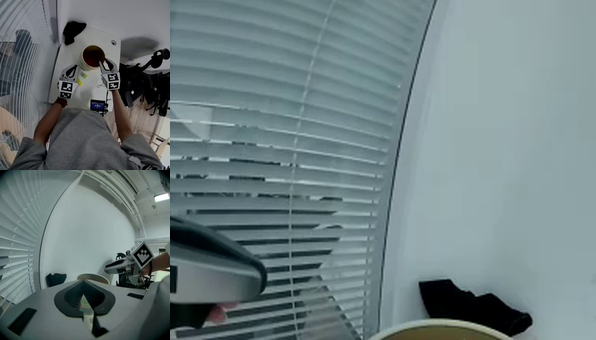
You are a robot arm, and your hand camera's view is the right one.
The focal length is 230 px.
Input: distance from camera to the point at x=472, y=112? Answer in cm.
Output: Approximately 49.4 cm.
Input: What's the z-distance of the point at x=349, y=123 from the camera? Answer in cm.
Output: Approximately 41.4 cm.
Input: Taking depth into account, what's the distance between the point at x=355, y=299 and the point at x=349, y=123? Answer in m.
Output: Approximately 0.321 m.
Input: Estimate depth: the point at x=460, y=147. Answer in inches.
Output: Approximately 19.1 in.
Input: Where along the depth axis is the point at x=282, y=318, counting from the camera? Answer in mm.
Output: Approximately 376 mm.
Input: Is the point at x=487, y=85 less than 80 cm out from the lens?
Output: Yes.
